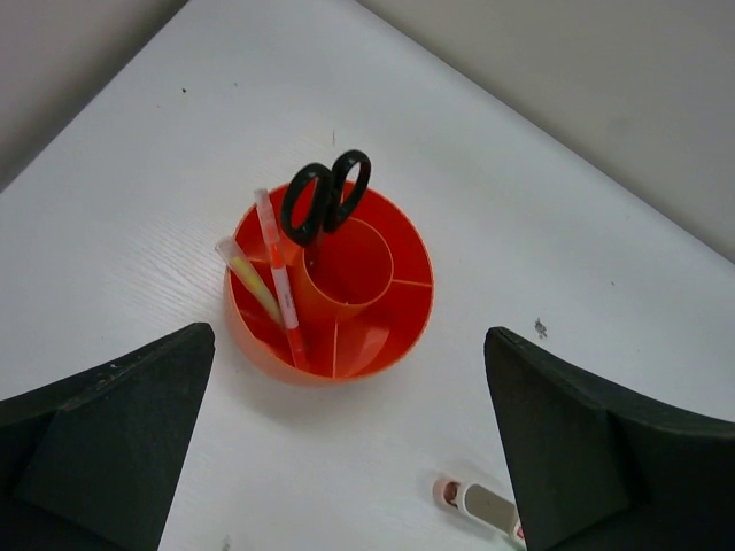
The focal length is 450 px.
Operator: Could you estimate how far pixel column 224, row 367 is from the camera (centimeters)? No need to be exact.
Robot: Approximately 36 cm
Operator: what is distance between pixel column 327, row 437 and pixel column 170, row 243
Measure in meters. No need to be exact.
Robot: Approximately 0.21 m
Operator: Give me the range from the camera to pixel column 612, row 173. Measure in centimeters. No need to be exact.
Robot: Approximately 59 cm
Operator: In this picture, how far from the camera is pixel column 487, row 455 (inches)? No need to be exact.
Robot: Approximately 16 in
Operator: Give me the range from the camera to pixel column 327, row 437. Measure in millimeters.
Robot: Approximately 368 mm
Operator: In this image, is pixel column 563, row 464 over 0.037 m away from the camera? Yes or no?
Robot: Yes
